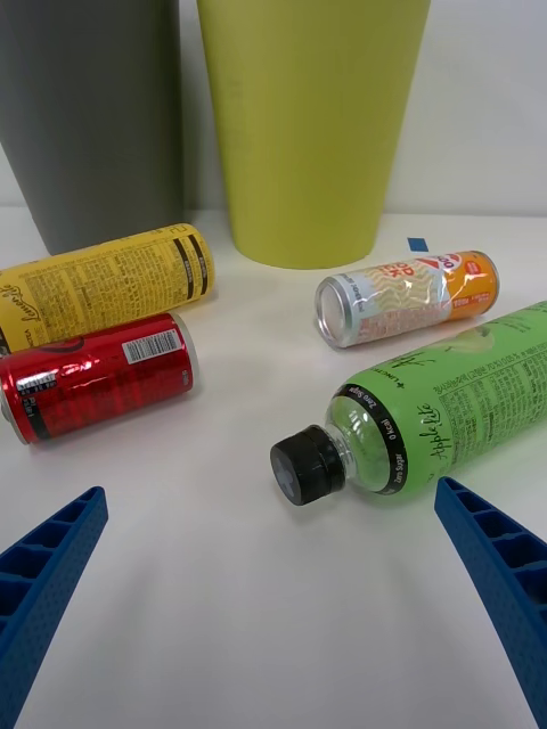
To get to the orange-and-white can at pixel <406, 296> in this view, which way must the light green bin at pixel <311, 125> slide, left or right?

right

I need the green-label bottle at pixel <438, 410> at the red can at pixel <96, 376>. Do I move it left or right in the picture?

left

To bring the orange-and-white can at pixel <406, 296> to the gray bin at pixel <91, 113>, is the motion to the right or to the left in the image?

left

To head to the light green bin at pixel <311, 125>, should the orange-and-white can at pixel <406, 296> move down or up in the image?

up

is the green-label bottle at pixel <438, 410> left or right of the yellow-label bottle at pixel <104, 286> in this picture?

right

